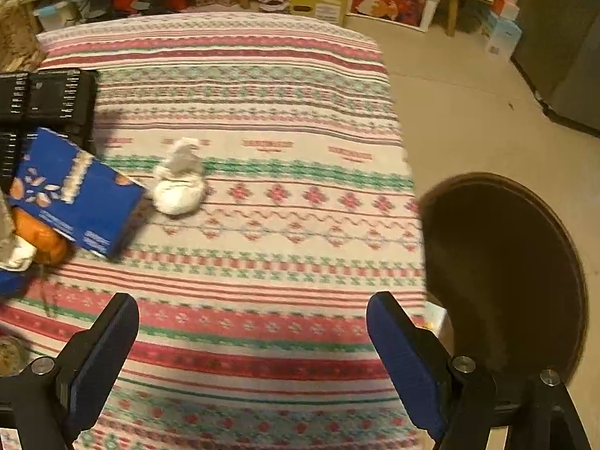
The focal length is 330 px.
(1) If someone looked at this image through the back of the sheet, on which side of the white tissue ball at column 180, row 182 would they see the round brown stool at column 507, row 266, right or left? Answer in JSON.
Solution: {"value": "left"}
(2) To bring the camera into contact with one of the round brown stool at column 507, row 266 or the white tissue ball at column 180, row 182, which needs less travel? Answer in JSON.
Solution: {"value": "the white tissue ball"}
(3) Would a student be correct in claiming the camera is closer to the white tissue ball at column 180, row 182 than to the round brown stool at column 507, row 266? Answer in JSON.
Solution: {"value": "yes"}
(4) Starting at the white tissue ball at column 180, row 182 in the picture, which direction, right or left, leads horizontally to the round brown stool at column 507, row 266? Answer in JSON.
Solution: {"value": "right"}
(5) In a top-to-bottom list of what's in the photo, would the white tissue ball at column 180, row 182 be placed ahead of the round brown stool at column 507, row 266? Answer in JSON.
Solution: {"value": "yes"}
